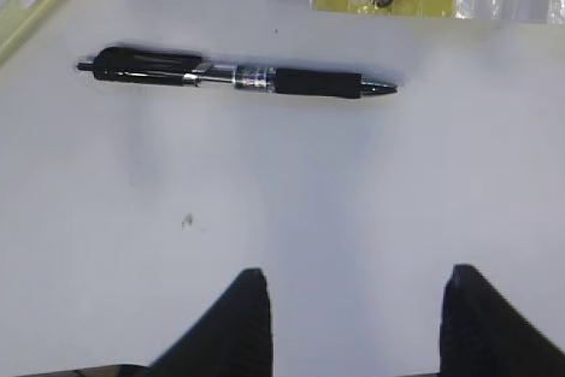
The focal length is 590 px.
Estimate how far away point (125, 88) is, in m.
0.280
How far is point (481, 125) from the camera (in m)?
0.263
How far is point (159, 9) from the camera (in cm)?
26.9
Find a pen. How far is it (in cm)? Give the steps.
Position in the image: (118, 63)
Edges: (81, 61), (396, 85)
Size in pixels = sqrt((396 - 81)^2 + (85 - 61)^2) = 316 px
Real size ≈ 14.8 cm
Depth = focal length * real size / size in pixels = 590 * 14.8 / 316 = 27.6 cm
